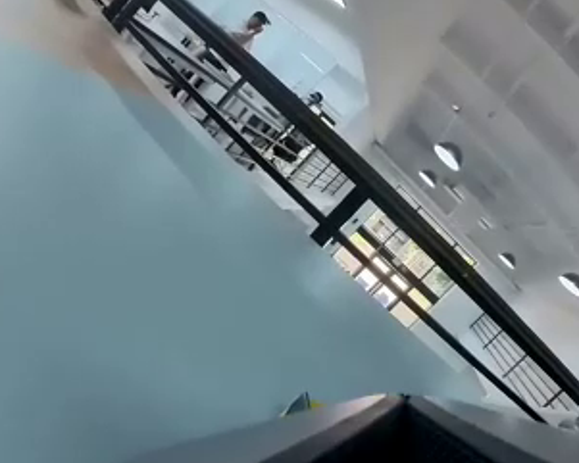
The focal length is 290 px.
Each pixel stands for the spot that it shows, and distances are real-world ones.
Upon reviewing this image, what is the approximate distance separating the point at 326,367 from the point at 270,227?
38.2 cm

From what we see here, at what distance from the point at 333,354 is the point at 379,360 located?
5.22 inches

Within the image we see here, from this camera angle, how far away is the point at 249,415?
23.5cm

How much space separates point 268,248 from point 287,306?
15.9 centimetres

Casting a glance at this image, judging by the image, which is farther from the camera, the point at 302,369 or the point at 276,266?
the point at 276,266

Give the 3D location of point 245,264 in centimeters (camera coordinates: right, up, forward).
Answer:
(-6.8, -4.9, 46.6)

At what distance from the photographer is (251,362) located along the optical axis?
0.972 feet

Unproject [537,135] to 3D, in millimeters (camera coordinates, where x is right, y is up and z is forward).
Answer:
(3152, 1427, 2856)

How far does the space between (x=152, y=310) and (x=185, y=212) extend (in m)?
0.220

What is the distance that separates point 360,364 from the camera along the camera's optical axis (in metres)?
0.424

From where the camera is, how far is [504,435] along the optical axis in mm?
55

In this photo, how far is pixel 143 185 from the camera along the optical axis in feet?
1.427

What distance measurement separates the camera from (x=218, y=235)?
18.93 inches

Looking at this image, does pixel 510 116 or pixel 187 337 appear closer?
pixel 187 337

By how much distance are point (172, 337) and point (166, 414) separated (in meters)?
0.076

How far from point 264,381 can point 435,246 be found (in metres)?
0.728

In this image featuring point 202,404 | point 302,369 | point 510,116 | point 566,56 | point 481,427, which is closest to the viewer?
point 481,427

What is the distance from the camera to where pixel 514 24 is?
2.224 metres

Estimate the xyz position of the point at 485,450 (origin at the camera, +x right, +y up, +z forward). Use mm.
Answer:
(46, -58, 51)

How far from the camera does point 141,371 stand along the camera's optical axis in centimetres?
21.2

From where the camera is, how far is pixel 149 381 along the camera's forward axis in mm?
209

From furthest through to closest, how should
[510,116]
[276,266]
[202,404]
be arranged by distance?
[510,116] > [276,266] > [202,404]
